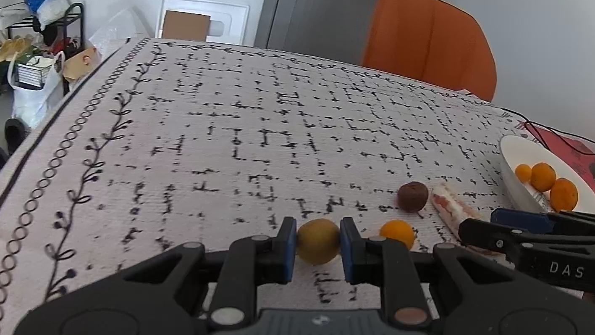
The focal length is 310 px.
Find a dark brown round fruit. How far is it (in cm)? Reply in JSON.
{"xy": [412, 195], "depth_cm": 23.4}
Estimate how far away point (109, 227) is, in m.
0.148
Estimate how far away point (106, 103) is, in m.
0.234
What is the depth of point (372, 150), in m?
0.289
